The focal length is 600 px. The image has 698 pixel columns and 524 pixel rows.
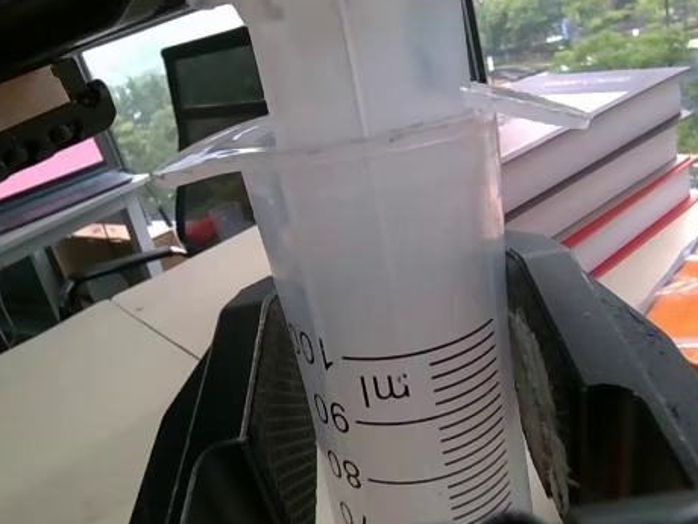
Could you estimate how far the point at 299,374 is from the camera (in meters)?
0.090

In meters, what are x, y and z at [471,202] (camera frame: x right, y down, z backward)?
(0.016, -0.008, -0.077)

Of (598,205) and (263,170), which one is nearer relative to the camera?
(263,170)

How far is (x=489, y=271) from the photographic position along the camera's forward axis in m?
0.082

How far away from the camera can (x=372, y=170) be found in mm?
71

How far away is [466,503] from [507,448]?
1.0 centimetres

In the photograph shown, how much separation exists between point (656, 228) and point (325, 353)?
43.1 centimetres

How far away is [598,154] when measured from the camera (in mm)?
405

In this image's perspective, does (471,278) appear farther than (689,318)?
No

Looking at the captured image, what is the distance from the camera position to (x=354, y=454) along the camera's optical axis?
0.088 metres

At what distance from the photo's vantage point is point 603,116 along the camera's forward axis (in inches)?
15.48

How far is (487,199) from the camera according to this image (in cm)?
8.0

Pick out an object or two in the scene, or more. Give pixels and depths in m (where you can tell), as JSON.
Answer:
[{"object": "clear barrel", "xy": [389, 339]}, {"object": "pale plunger", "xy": [351, 34], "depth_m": 0.068}]

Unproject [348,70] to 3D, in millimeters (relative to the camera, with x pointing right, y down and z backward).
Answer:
(0, -22, -69)

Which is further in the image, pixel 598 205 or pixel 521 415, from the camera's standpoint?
pixel 598 205

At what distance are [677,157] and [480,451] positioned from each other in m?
0.438

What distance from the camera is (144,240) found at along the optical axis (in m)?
1.414
